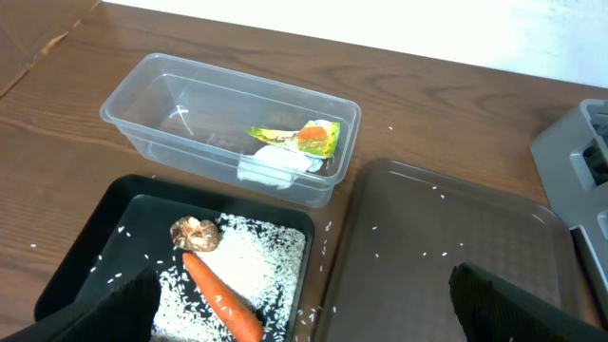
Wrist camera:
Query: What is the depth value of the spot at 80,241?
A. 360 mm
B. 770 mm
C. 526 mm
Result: A. 360 mm
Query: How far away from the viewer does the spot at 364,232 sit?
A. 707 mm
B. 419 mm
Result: B. 419 mm
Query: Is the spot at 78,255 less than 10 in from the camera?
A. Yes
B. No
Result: B. No
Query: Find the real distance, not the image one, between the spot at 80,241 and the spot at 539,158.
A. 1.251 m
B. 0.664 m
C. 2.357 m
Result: B. 0.664 m
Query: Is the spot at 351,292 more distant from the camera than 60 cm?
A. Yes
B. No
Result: B. No
